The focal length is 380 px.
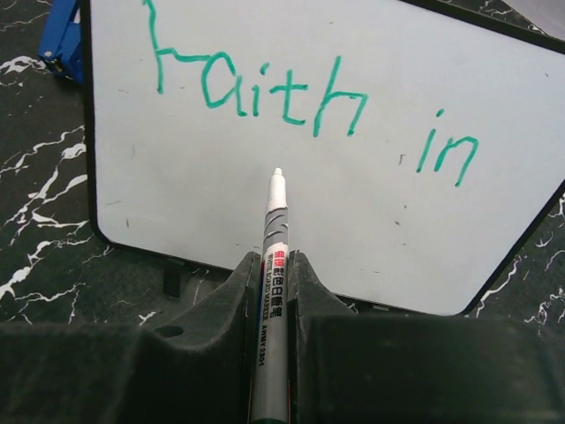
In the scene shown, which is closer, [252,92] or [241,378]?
[241,378]

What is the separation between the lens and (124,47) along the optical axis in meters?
0.210

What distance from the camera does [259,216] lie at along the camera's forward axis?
0.867ft

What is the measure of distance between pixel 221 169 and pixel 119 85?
0.075m

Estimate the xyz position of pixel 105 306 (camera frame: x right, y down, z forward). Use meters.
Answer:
(-0.137, 0.073, 0.300)

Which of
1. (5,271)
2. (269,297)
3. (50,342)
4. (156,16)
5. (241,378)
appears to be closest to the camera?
(50,342)

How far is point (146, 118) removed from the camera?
232 millimetres

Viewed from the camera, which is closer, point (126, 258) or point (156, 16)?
point (156, 16)

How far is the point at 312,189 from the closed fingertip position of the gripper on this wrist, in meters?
0.105

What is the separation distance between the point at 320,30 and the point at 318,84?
0.089 feet

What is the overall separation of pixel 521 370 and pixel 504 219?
9.70 inches

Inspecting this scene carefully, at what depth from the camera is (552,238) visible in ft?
1.238

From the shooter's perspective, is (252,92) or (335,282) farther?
(335,282)

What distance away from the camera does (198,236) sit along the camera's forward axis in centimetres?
28.1

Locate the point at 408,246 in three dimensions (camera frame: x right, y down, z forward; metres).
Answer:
(0.089, 0.025, 0.266)

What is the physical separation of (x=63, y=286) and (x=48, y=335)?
31.0 centimetres

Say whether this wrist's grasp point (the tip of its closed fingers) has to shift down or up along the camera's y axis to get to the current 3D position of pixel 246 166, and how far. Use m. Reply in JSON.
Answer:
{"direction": "up", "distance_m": 0.048}

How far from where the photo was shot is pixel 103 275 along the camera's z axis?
0.308 meters

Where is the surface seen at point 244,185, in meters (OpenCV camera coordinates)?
(-0.024, -0.018, 0.251)

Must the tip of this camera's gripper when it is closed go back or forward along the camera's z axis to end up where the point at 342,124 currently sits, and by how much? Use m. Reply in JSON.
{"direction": "forward", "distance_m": 0.071}

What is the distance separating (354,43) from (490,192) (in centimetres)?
12.4

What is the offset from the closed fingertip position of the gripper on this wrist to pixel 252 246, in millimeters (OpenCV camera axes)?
(-19, 6, 132)

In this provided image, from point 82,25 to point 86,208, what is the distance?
0.164 meters

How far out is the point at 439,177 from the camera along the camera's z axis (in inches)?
9.10

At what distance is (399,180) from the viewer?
0.236 meters

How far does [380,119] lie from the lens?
8.47 inches

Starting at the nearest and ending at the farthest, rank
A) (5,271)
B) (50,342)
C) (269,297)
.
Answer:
1. (50,342)
2. (269,297)
3. (5,271)
